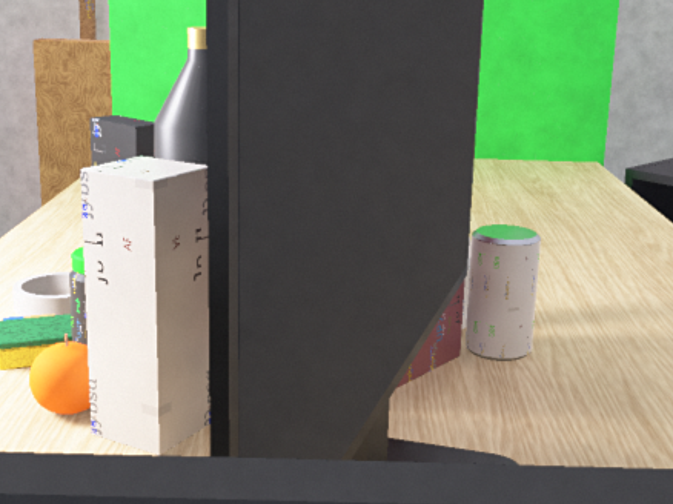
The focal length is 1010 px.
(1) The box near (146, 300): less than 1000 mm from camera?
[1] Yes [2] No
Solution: [1] Yes
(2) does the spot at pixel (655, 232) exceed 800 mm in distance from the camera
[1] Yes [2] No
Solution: [1] Yes
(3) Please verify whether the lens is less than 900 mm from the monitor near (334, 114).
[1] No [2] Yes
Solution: [2] Yes
